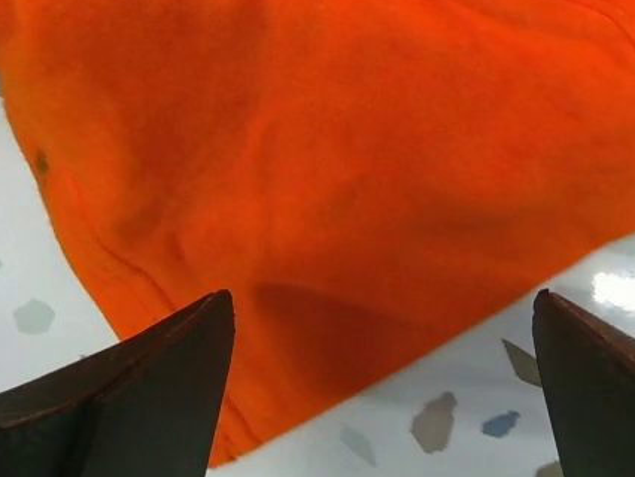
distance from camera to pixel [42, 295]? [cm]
~18.8 centimeters

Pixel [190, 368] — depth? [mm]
~123 millimeters

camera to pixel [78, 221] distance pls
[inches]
~6.8 inches

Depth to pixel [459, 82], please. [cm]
~14.2 centimeters

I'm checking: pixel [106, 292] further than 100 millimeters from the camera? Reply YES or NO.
YES

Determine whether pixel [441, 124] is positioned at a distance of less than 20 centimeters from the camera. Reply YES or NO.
YES

